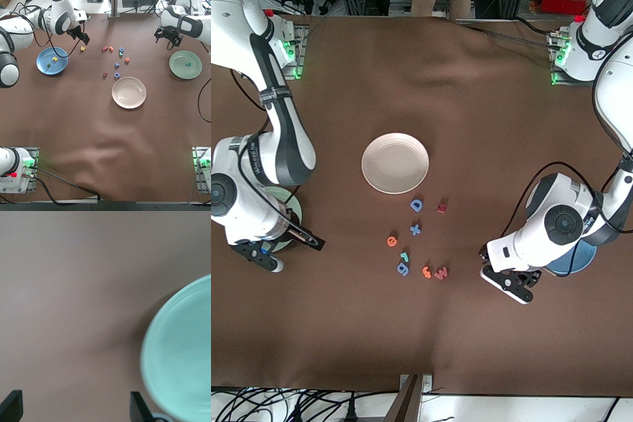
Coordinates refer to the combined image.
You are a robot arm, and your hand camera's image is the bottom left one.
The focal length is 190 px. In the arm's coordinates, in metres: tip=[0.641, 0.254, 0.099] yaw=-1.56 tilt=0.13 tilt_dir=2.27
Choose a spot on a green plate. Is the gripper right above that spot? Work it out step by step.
Green plate: at (185, 366)
Where the gripper would land: (89, 355)
Offset right in the image ≈ 0.132 m
Offset up in the image ≈ -0.011 m
Image right, in the arm's axes = (cos(yaw), sin(yaw)) = (cos(-1.56), sin(-1.56)) = (0.011, -1.000)
Image up, in the arm's axes = (-sin(yaw), cos(yaw)) = (1.000, 0.011)
Move = offset right × image right + offset up × image up = 0.132 × (0.011, -1.000) + (-0.011) × (1.000, 0.011) = (-0.010, -0.132) m
New position = tip + move = (0.641, 0.254) + (-0.010, -0.132) = (0.631, 0.122) m
Length of the move = √((-0.010)² + (-0.132)²) = 0.132 m
Lined up (within 0.02 m)? 0.132 ≥ 0.02, so no
